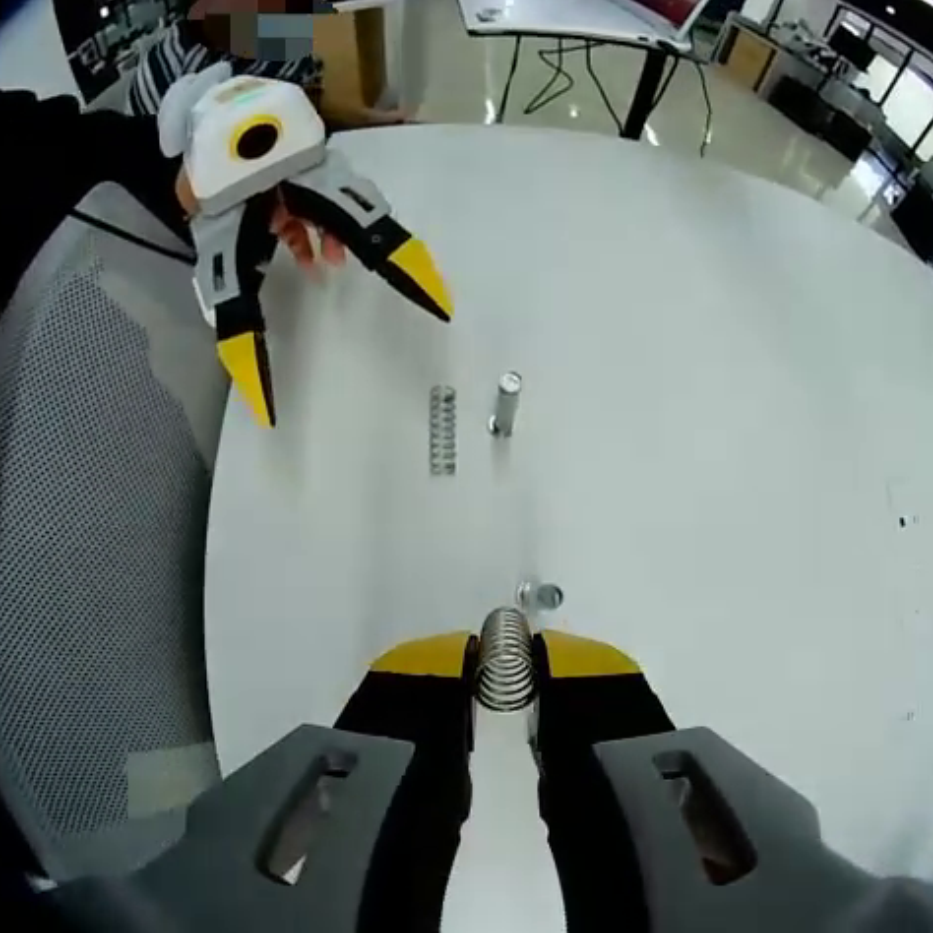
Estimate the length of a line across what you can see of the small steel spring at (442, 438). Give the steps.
Actual size ~ 5.6 cm
Edges: (442, 386), (442, 475)
Apparent size = 475 - 386 = 89 px
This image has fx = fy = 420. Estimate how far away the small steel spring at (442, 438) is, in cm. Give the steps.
Depth = focal length * actual size / apparent size = 420 * 5.6 / 89 = 26.4 cm
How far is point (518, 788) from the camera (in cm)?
18.4
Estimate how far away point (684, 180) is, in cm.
37.6
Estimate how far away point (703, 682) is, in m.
0.21
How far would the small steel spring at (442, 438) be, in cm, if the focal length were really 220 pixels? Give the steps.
Depth = focal length * actual size / apparent size = 220 * 5.6 / 89 = 13.8 cm
